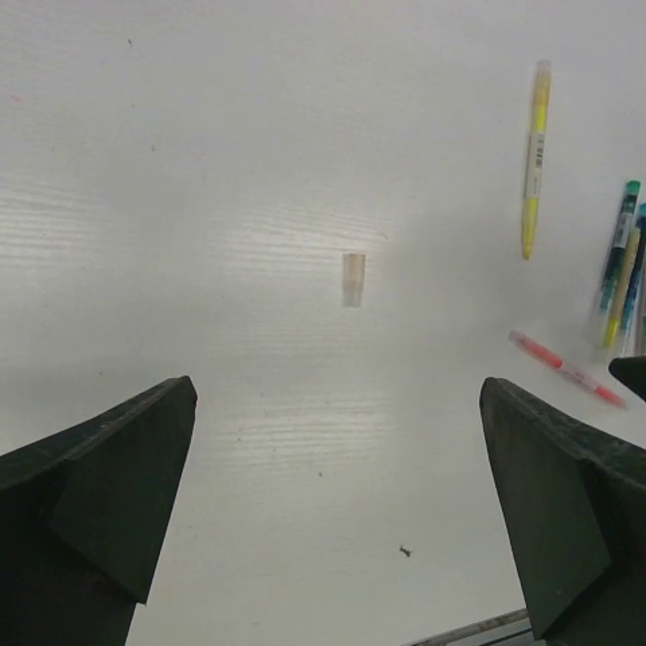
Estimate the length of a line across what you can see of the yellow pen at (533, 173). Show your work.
Physical size ~ 14.6 cm
Opposite edges: (525, 259), (544, 60)
Apparent size = sqrt((544 - 525)**2 + (259 - 60)**2) = 200 px
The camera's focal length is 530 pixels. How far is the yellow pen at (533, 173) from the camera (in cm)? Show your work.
Distance from the camera = focal length * physical size / apparent size = 530 * 14.6 / 200 = 38.7 cm
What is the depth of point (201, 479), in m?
0.295
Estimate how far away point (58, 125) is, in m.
0.248
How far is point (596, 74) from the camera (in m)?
0.409
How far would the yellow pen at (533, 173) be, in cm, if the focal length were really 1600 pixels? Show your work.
Distance from the camera = focal length * physical size / apparent size = 1600 * 14.6 / 200 = 116.8 cm
